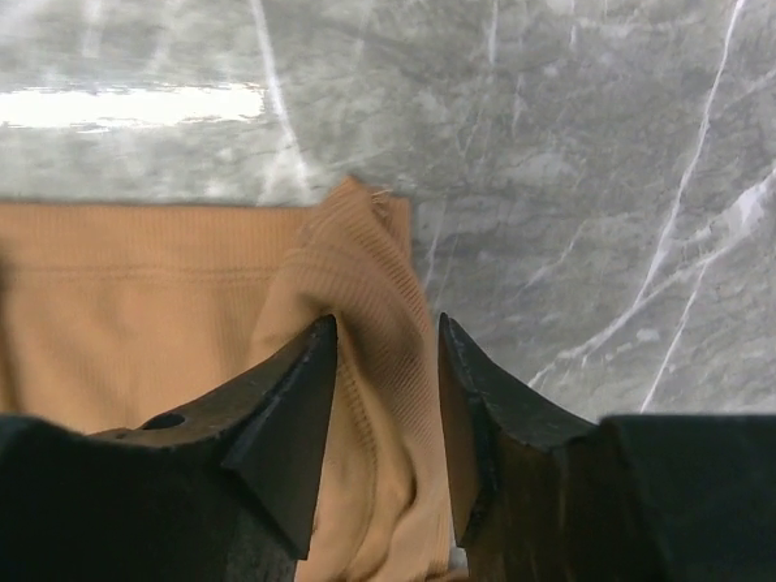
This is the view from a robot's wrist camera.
**Does the tan-brown cloth @ x=116, y=311 appear on the left or right relative to the tool tip?
A) left
B) right**
A

